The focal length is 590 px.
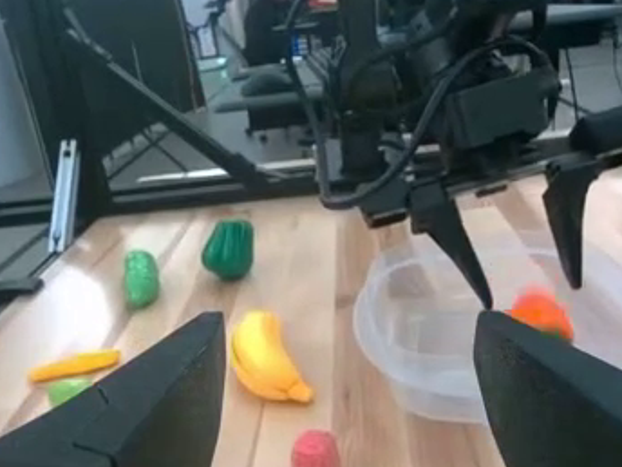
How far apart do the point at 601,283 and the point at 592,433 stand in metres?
0.368

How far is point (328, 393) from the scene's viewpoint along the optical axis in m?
0.382

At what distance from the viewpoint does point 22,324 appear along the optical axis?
0.519 metres

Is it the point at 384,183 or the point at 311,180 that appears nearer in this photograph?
the point at 384,183

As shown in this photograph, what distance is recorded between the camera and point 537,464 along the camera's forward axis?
0.085 meters

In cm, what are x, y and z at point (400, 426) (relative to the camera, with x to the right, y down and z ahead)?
(5.2, 11.3, 34.6)

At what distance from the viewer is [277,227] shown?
666 mm

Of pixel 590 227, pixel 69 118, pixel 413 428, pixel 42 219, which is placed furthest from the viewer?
pixel 42 219

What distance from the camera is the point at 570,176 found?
0.360m

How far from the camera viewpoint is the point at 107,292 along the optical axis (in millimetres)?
562

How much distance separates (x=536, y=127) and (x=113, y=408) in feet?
1.029

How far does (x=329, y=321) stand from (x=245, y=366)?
10.1 centimetres

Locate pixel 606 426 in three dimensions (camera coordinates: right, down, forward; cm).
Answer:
(3.4, 2.2, 6.9)

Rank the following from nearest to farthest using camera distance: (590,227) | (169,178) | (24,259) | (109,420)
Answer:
1. (109,420)
2. (590,227)
3. (24,259)
4. (169,178)

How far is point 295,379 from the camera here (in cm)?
37.4

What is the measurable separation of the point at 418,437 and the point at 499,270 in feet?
0.683

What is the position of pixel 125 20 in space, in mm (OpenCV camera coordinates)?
(-1248, -1430, 3927)

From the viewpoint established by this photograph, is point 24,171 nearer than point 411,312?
No

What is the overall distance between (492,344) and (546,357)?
0.014 metres

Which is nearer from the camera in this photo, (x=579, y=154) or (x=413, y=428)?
(x=413, y=428)

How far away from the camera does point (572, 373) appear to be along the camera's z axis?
7.9 centimetres

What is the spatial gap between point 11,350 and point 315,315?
0.833 feet

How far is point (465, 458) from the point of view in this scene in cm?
31.6
